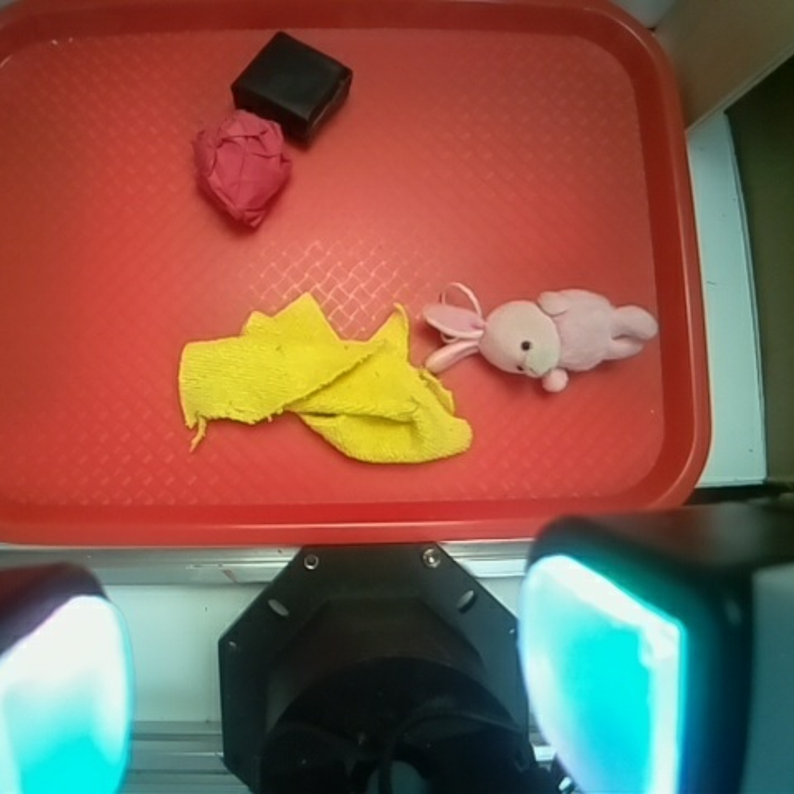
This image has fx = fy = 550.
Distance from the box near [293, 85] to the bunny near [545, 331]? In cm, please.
roughly 17.7 centimeters
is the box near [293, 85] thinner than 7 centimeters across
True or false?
true
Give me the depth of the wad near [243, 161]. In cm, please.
Maybe 27.1 centimeters.
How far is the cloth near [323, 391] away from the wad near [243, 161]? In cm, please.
I get 12.2 centimeters.
